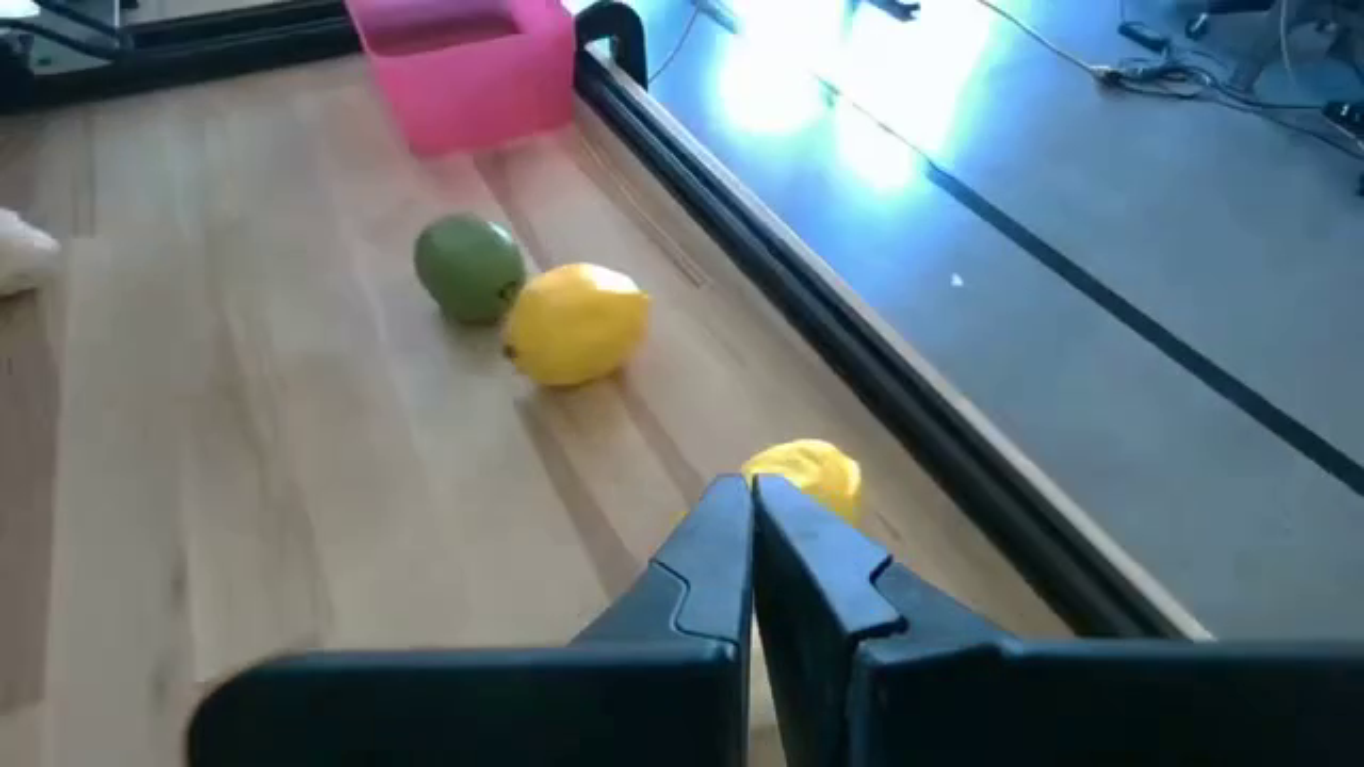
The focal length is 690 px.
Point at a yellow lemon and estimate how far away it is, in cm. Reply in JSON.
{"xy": [576, 327], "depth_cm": 29.2}
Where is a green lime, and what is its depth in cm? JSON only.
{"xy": [472, 267], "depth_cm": 31.9}
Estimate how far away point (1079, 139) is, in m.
2.231
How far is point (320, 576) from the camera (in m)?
0.256
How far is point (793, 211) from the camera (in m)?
1.939
